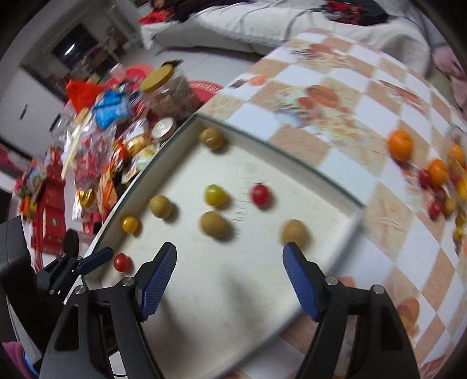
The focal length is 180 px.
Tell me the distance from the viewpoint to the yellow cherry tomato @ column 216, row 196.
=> 6.7 in or so.
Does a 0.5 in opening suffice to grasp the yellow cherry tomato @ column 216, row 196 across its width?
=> nope
